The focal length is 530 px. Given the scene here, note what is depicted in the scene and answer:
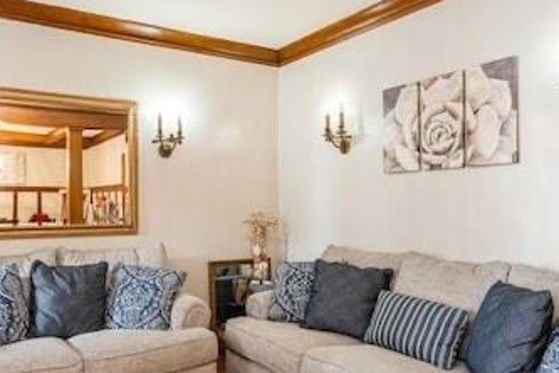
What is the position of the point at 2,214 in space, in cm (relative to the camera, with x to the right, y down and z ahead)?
(-190, 19, 347)

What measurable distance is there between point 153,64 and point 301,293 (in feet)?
7.01

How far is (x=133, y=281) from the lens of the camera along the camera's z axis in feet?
10.9

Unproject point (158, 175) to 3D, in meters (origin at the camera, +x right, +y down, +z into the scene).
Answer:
(-0.97, -0.08, 4.13)

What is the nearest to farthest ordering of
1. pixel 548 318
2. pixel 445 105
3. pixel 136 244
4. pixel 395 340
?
pixel 548 318 → pixel 395 340 → pixel 445 105 → pixel 136 244

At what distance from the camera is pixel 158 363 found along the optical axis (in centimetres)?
293

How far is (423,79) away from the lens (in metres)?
3.56

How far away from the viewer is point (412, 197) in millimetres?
3614

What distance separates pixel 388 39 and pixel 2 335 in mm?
3128

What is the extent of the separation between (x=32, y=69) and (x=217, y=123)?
1482mm

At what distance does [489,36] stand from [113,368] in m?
2.85

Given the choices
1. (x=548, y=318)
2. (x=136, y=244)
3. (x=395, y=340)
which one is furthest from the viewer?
(x=136, y=244)

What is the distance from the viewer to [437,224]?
136 inches

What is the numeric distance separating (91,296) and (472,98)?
261cm

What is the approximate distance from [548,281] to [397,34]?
195 centimetres

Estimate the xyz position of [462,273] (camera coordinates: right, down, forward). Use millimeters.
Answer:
(1009, 489, 2981)

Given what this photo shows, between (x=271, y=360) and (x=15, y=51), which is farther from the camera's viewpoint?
(x=15, y=51)

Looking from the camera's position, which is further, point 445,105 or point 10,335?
point 445,105

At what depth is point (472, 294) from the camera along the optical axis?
2837mm

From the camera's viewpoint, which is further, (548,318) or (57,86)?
(57,86)

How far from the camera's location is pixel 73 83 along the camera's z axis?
12.5 ft

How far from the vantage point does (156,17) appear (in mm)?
3935

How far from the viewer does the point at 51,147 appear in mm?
3677
